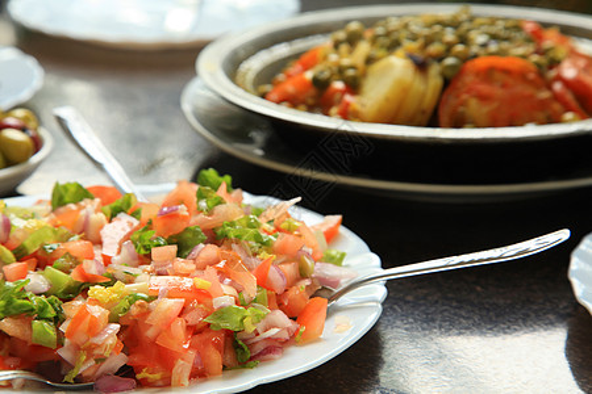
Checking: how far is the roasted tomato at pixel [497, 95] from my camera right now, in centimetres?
75.3 cm
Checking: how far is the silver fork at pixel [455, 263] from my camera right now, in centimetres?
56.3 cm
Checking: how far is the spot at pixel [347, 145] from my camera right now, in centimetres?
69.8 cm
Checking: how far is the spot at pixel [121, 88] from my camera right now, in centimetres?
100.1 cm
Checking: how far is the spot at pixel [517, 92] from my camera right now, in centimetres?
75.8 cm
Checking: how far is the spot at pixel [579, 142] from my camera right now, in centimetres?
69.1 cm
